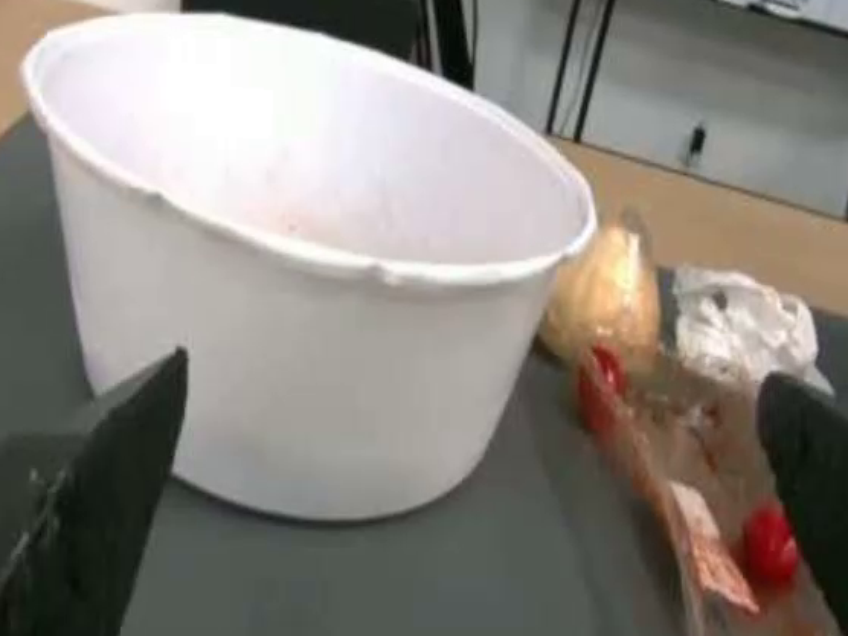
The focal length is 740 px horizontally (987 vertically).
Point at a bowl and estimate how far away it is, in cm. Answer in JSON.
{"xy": [322, 304], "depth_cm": 22.2}
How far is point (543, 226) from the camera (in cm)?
33.2
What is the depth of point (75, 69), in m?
0.31
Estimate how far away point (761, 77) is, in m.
3.01
